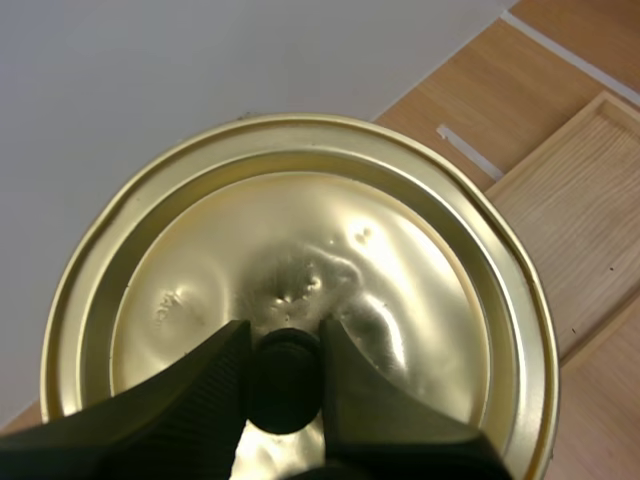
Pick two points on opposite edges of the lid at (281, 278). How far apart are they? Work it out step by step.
Real size ≈ 16.9 cm
Opposite edges: (75, 252), (548, 312)
Size in pixels = √((548 - 75)² + (312 - 252)²) = 477 px
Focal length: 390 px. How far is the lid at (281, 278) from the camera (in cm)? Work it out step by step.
Depth = focal length × real size / size in pixels = 390 × 16.9 / 477 = 13.8 cm
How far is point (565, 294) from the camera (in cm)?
38.3
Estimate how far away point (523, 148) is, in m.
0.463
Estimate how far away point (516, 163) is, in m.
0.457
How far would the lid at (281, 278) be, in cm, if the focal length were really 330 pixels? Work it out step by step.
Depth = focal length × real size / size in pixels = 330 × 16.9 / 477 = 11.7 cm
